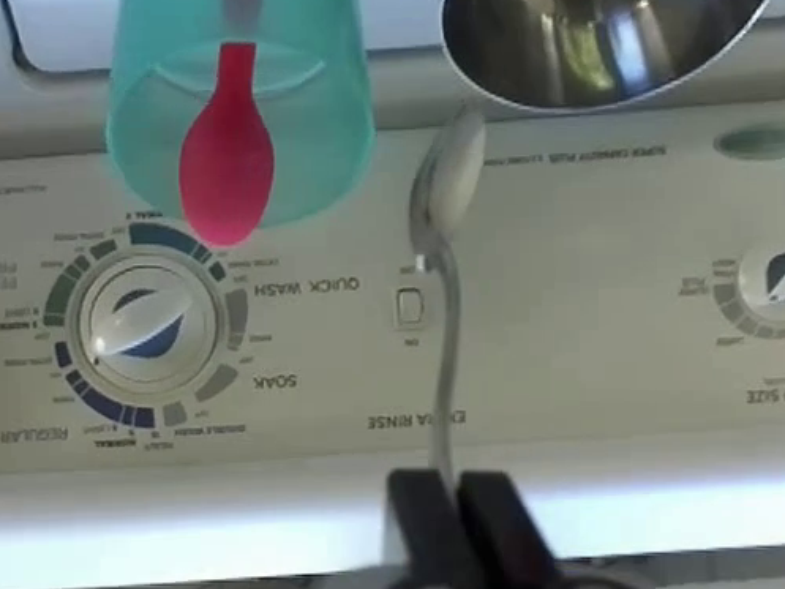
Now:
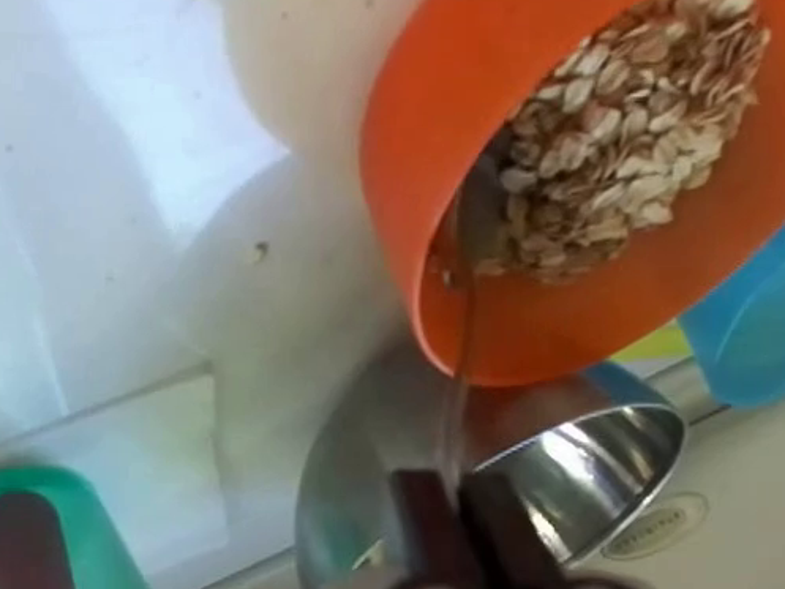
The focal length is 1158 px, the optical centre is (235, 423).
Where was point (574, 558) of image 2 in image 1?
[665, 51]
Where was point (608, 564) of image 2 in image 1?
[716, 156]
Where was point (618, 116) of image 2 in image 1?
out of view
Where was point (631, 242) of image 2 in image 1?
out of view
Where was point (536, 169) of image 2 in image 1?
out of view
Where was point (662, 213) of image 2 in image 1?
out of view
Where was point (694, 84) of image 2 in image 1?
out of view
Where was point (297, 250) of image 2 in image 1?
out of view
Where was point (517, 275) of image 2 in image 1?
out of view
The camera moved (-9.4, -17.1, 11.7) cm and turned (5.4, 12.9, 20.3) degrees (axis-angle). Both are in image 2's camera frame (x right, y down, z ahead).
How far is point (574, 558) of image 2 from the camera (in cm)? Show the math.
Match in image 1: (665, 51)
Lens distortion: small
Without the rotation = (665, 51) rotated by (-5.4, -12.9, -20.3) degrees = (260, 107)
Shift in y = 107 − 558 = -451 px
Pixels from centre = 107 − 423 = -316 px
Depth = (focal length × move down − pixels from centre × move ahead) ÷ shift = (1158 × (-17.1) − (-316) × 11.7) ÷ (-451) = (-19801.8 − (-3697.2)) ÷ (-451) = -16104.6 ÷ (-451) = 35.7 cm
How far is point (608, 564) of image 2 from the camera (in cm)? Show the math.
Match in image 1: (716, 156)
Lens distortion: small
Without the rotation = (716, 156) rotated by (-5.4, -12.9, -20.3) degrees = (338, 184)
Shift in y = 184 − 564 = -380 px
Pixels from centre = 184 − 423 = -239 px
Depth = (focal length × move down − pixels from centre × move ahead) ÷ shift = (1158 × (-17.1) − (-239) × 11.7) ÷ (-380) = (-19801.8 − (-2796.3)) ÷ (-380) = -17005.5 ÷ (-380) = 44.8 cm
